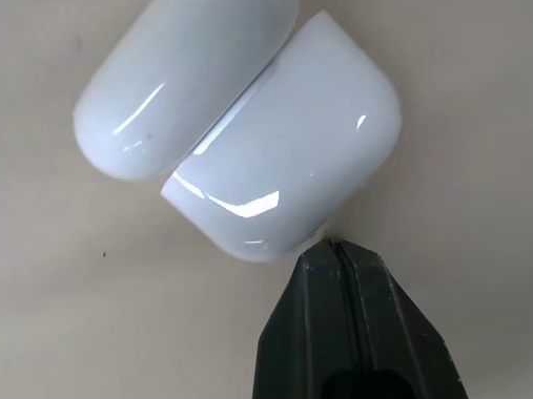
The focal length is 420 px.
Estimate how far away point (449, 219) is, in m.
0.093
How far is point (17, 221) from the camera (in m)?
0.097
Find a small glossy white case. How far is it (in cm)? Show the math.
Pixel: (268, 141)
Edges: (134, 25), (350, 194)
Span in the image = √((350 − 134)² + (194 − 25)²) = 274 px
True span ≈ 4.7 cm
Distance from the camera = focal length × true span ÷ span in the image = 420 × 4.7 ÷ 274 = 7.2 cm
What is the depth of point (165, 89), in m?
0.066
